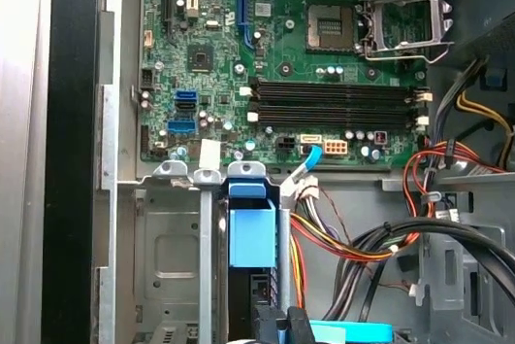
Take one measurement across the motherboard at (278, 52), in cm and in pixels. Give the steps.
True size ≈ 23.2 cm
Edge pixels: (143, 52), (413, 52)
Apparent size = 413 - 143 = 270 px
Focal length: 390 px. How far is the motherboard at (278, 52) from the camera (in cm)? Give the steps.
Depth = focal length × true size / apparent size = 390 × 23.2 / 270 = 33.5 cm
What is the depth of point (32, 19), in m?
0.33
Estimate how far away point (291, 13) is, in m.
0.34
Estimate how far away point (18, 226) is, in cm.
32.4
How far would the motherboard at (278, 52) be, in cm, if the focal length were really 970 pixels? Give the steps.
Depth = focal length × true size / apparent size = 970 × 23.2 / 270 = 83.3 cm
